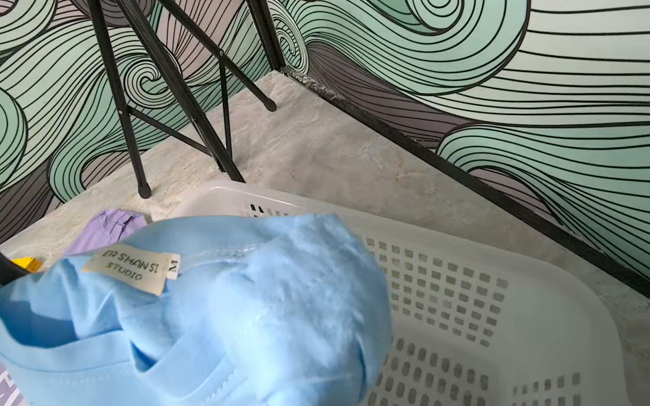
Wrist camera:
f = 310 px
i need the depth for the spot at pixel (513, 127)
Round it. 0.35 m.
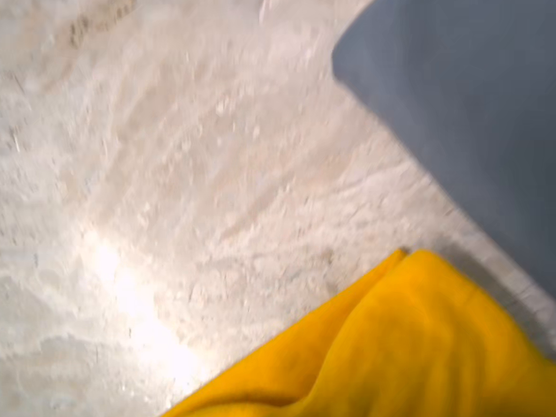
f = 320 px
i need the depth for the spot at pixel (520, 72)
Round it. 0.12 m.
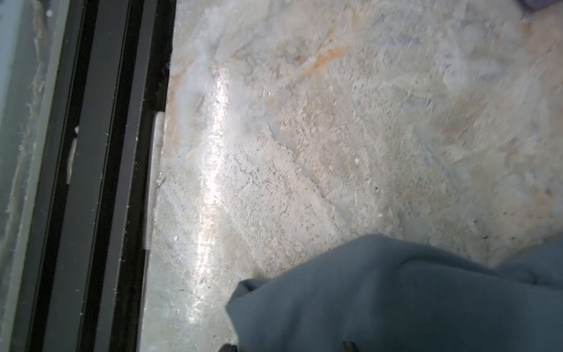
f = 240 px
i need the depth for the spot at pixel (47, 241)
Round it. 0.13 m.
